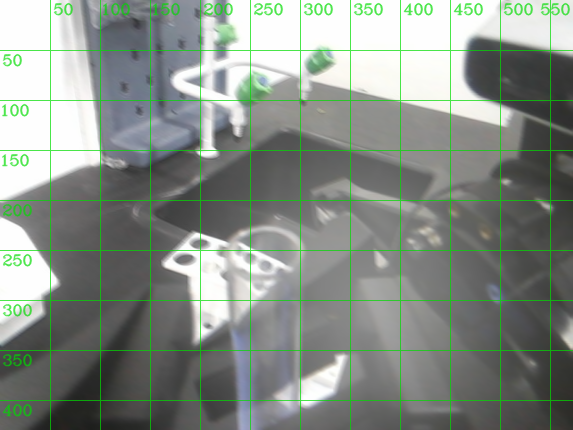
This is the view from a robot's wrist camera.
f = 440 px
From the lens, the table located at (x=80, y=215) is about 0.727 meters away.
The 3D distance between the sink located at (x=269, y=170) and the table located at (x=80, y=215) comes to 0.504 meters.
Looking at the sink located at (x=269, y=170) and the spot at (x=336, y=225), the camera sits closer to the spot at (x=336, y=225).
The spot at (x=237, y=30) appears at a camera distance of 1.191 meters.
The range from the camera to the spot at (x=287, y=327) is 0.124 meters.
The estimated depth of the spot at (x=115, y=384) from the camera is 0.084 meters.
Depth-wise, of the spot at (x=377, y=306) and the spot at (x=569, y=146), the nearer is the spot at (x=377, y=306).
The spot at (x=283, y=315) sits 0.120 meters from the camera.
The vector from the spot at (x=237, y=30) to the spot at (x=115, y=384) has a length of 1.212 meters.
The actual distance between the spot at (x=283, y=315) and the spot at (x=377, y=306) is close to 0.029 meters.
